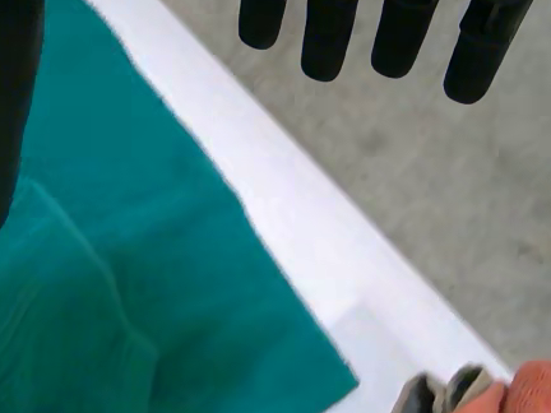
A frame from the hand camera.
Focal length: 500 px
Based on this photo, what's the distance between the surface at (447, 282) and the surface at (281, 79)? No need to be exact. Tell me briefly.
approx 13 inches
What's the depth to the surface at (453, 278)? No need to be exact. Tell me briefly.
Roughly 24 inches from the viewpoint.
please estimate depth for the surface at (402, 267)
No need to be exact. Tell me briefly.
23 inches, roughly.
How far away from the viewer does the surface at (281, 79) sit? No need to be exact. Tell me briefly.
About 25 inches.
